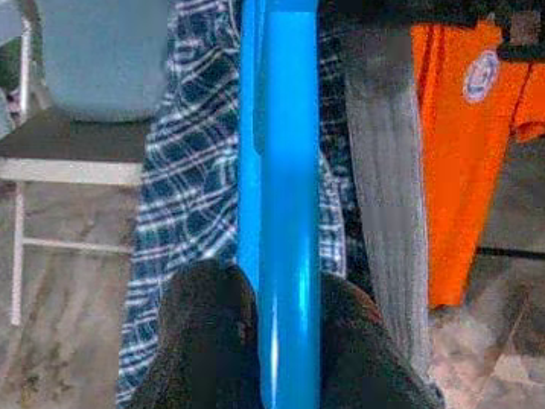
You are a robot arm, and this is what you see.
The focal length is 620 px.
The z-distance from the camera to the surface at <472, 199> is 109.6 cm.
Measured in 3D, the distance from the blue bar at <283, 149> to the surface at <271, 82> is 1.1 cm.
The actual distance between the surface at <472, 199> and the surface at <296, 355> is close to 108.4 cm.
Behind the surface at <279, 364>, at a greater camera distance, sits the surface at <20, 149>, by 100.8 cm.
